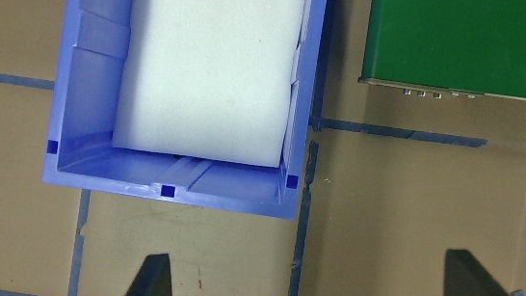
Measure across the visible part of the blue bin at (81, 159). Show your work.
True size: about 19.9 cm
Opposite edges: (66, 10), (317, 45)
Size in the image = sqrt((317 - 66)^2 + (45 - 10)^2) = 253 px
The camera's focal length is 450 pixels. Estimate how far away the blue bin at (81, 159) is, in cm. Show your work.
Distance from the camera = focal length * true size / size in the image = 450 * 19.9 / 253 = 35.4 cm
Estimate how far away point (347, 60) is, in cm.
48.0
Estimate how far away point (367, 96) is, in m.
0.48
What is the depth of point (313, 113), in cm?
48.1
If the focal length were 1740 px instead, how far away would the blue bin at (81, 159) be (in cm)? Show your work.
Distance from the camera = focal length * true size / size in the image = 1740 * 19.9 / 253 = 136.9 cm
